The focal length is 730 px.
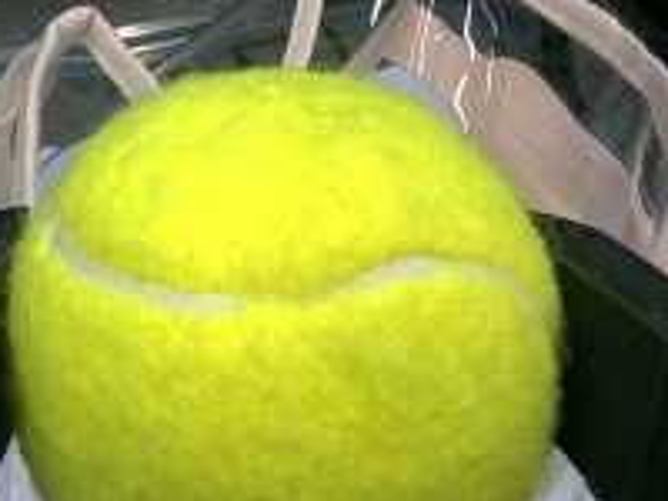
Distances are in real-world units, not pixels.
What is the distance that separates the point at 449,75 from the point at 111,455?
10.78 inches

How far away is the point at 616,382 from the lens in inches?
3.28

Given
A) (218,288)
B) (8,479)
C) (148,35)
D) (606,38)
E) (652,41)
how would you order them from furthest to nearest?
(652,41)
(148,35)
(8,479)
(606,38)
(218,288)

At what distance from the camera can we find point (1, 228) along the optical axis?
0.09 m

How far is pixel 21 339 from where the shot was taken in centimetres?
7.3

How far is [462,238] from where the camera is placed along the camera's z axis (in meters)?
0.07

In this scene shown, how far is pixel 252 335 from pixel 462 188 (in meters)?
0.03

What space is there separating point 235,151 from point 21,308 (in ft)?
0.09

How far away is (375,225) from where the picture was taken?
6.9cm

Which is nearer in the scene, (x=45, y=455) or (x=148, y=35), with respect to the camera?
(x=45, y=455)

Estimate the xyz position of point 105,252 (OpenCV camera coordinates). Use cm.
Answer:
(-2.2, 0.0, 6.8)

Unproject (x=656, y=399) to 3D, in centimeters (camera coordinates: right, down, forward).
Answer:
(3.1, 1.4, 7.8)

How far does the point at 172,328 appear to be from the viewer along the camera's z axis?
0.06m

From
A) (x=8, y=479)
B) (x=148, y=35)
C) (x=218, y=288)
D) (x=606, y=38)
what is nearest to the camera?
(x=218, y=288)

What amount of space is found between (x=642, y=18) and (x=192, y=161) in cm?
168.8

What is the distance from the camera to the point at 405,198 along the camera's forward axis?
7.2cm

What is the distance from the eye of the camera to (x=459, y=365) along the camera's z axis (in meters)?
0.07

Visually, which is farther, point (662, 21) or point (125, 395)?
point (662, 21)

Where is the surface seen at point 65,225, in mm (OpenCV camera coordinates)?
(-28, -3, 72)

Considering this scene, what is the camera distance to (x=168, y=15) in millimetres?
1277

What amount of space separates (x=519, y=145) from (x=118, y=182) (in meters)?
0.26

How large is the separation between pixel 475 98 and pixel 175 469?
27.2cm

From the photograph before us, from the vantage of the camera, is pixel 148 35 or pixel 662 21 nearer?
pixel 148 35
